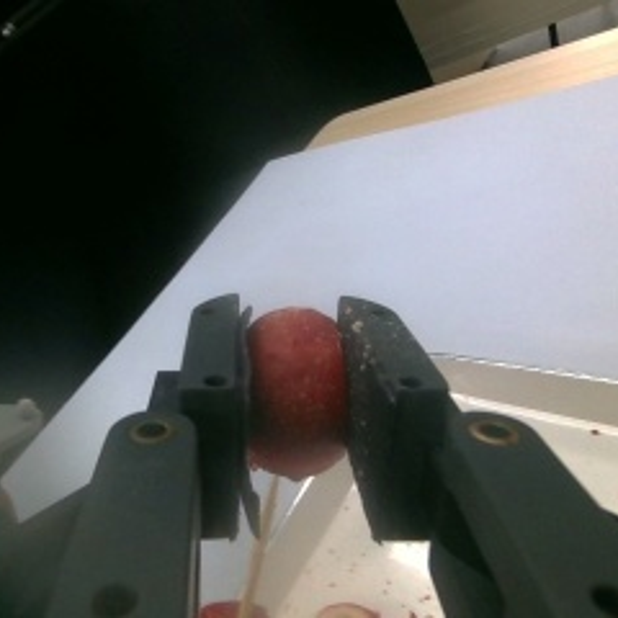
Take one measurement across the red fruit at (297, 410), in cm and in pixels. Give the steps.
True size ≈ 3.1 cm
Edges: (296, 307), (299, 477)
Apparent size = √((299 - 296)² + (477 - 307)²) = 170 px
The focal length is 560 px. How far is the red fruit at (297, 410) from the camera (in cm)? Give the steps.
Distance from the camera = focal length · true size / apparent size = 560 · 3.1 / 170 = 10.2 cm
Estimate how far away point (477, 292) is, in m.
0.278
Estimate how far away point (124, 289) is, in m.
1.170
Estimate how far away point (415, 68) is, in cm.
140.2
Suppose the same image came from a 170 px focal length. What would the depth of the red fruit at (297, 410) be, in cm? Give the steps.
Distance from the camera = focal length · true size / apparent size = 170 · 3.1 / 170 = 3.1 cm
